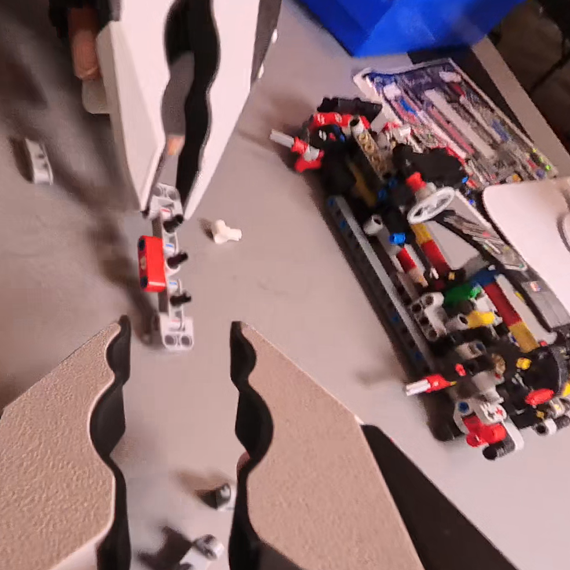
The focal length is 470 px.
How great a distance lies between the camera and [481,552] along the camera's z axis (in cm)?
7.1

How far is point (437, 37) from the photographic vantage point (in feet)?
1.803

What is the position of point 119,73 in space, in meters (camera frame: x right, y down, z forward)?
(-0.064, -0.077, 0.180)

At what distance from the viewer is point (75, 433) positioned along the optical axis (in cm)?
7.9

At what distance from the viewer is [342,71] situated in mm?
435

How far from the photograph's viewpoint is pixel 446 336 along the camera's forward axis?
0.863 ft

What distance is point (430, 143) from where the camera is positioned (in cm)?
44.5

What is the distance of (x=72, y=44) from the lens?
7.68 inches

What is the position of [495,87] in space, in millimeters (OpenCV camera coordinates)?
(211, -202, 613)

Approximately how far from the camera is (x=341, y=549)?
2.62 inches

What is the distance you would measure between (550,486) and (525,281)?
0.115m

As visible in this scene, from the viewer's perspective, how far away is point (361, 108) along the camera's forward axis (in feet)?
1.094

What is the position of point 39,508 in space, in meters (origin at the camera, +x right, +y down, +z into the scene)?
(-0.039, 0.035, 0.063)
